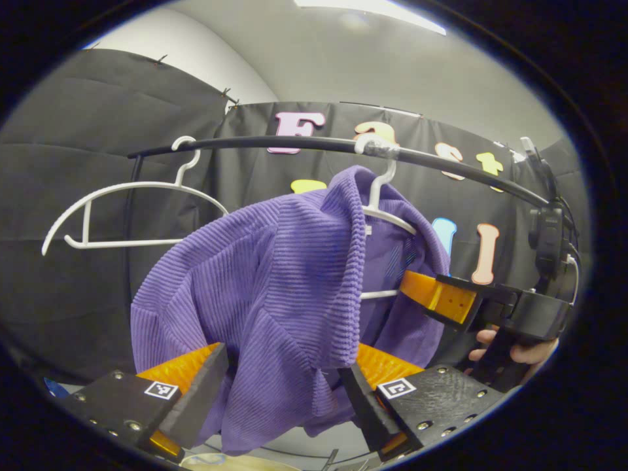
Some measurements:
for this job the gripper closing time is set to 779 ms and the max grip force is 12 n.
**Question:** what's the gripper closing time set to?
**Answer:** the gripper closing time is set to 779 ms.

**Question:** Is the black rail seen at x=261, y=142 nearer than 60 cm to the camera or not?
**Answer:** yes

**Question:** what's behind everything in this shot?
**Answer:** black fabric with colorful letters on it

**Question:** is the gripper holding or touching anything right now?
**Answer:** the jaws at the bottom are right at the purple garment, and another gripper on the right is at its edge.

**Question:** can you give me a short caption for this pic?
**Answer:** robot grippers work on a purple ribbed garment on a white hanger.

